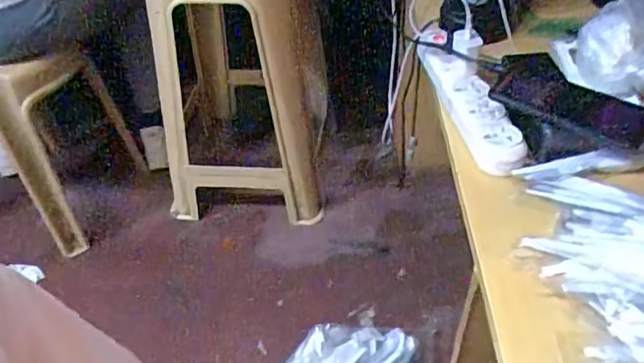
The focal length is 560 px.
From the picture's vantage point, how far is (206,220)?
4.366ft

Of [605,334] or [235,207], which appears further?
[235,207]

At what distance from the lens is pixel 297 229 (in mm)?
1288

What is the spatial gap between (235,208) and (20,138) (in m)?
0.476

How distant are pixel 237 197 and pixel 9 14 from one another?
22.91 inches

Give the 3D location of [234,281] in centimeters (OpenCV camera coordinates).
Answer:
(-20.4, 23.4, 129.2)

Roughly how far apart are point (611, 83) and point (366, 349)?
0.585 m

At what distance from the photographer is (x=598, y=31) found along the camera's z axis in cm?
67.5

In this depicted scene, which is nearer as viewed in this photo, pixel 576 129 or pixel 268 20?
pixel 576 129

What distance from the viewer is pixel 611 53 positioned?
2.148 feet

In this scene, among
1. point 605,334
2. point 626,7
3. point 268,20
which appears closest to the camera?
point 605,334

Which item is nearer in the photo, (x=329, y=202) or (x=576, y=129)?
(x=576, y=129)

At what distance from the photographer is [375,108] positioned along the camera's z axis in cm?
122.9

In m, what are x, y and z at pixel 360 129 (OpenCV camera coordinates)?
(0.088, -0.117, 1.258)

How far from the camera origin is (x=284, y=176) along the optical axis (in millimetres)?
1225

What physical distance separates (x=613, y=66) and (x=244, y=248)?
35.01 inches

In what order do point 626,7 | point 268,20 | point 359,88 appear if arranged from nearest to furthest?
point 626,7 < point 268,20 < point 359,88

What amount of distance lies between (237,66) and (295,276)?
19.78 inches

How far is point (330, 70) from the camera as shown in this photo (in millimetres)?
1216

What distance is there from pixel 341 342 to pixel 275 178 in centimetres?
39.4

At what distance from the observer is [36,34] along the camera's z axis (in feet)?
3.453

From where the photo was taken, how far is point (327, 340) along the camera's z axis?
0.988m

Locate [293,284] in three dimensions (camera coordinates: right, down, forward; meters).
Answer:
(-0.064, 0.232, 1.246)
